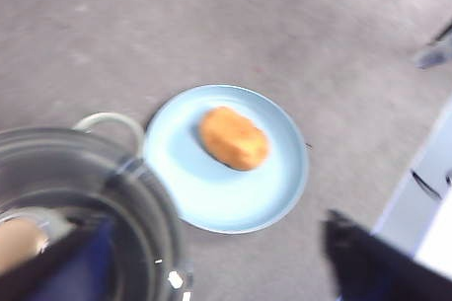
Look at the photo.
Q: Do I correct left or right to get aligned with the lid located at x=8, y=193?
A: Left.
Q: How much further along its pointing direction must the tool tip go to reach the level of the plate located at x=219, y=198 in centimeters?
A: 36.9 cm.
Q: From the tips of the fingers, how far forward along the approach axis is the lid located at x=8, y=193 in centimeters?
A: 25.0 cm.
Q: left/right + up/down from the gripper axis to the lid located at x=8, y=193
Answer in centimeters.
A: 18.9 cm to the left and 12.1 cm down.
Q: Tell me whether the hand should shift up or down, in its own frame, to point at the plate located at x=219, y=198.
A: Down.
